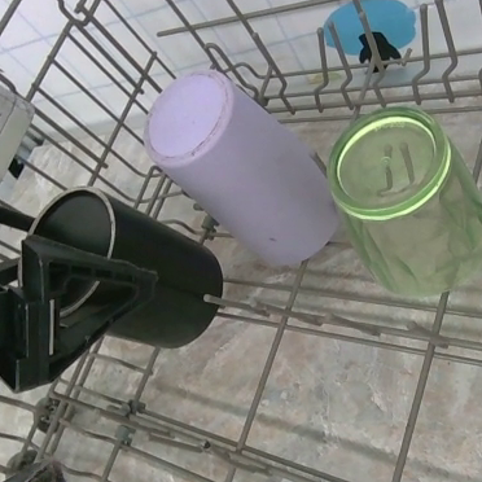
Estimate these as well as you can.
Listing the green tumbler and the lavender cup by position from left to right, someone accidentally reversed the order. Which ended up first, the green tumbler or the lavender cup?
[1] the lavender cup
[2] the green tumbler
[2] the green tumbler
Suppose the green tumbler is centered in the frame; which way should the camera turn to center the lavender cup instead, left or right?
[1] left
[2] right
[1] left
